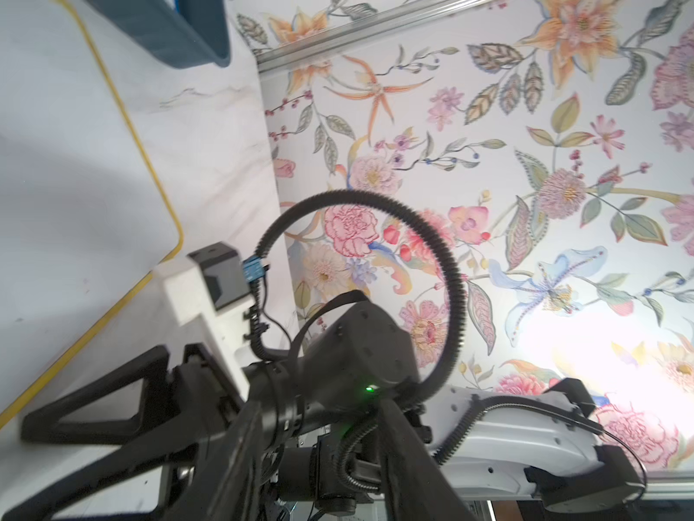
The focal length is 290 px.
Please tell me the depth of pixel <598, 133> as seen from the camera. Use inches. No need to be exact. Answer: approx. 26 inches
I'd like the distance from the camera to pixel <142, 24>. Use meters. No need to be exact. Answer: approx. 0.24 meters
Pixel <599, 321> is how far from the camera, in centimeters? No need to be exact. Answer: approx. 69 centimeters
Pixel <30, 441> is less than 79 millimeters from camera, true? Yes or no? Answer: no
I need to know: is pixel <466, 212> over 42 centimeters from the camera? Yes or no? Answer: yes
